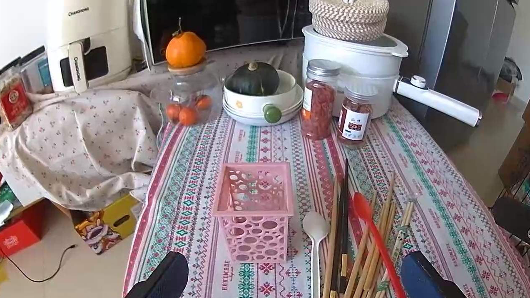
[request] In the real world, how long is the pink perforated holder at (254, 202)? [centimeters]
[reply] 12 cm
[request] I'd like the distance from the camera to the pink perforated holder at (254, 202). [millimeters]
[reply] 318 mm
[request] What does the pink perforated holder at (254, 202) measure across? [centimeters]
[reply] 8 cm
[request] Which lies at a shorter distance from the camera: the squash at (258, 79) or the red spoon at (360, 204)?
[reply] The red spoon
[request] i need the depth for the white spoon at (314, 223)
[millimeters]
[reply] 335 mm
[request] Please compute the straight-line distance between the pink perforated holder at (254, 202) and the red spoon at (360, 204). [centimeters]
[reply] 15 cm
